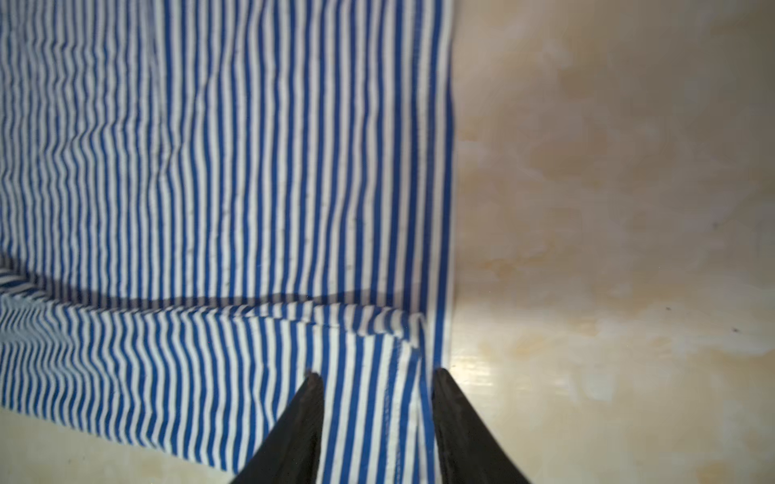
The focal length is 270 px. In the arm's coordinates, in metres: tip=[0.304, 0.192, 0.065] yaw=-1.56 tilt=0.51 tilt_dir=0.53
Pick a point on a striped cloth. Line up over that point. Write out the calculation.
Striped cloth: pixel (227, 143)
Where the gripper would land: (401, 329)
Offset right in the image ≈ -0.104 m
Offset up in the image ≈ 0.098 m
Image right, in the arm's axes = (cos(yaw), sin(yaw)) = (cos(-1.56), sin(-1.56)) = (0.011, -1.000)
Image up, in the arm's axes = (-sin(yaw), cos(yaw)) = (1.000, 0.011)
Move = offset right * image right + offset up * image up = -0.104 * (0.011, -1.000) + 0.098 * (1.000, 0.011) = (0.097, 0.105) m
Target = tip + move = (0.304, 0.192) + (0.097, 0.105) = (0.401, 0.297) m
Distance to move = sqrt(0.097^2 + 0.105^2) = 0.143 m
Already lined up (within 0.02 m)? 0.143 >= 0.02, so no
